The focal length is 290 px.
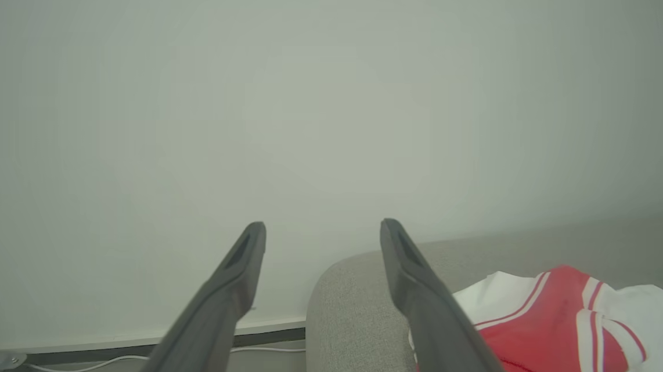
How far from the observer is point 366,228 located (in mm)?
635

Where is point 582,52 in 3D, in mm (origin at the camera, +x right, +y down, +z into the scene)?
(452, -242, 529)

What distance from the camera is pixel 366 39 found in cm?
49.3

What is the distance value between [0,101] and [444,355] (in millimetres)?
758

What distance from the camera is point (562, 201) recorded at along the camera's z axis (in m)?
0.65

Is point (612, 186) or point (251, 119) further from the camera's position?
point (612, 186)

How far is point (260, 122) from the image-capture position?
52.8cm

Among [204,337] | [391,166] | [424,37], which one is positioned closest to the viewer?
[204,337]

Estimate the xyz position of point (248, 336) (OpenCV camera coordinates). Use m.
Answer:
(-0.219, 0.400, 0.721)

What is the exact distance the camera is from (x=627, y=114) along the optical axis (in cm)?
58.4

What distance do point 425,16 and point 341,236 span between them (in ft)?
1.45

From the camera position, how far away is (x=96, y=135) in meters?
0.50

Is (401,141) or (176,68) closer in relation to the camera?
(176,68)

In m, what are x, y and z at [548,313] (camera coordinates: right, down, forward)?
(0.174, 0.103, 0.225)

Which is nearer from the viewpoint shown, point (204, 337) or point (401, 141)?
point (204, 337)

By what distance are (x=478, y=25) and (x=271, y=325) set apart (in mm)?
778

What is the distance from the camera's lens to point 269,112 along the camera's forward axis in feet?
1.72

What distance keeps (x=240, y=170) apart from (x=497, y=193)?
54.5 cm

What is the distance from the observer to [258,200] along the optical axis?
23.04 inches

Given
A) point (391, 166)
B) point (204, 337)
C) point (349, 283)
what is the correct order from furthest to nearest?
point (391, 166) → point (349, 283) → point (204, 337)

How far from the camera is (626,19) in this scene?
0.51 metres

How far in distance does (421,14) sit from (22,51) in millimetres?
668

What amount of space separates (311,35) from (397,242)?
1.562ft
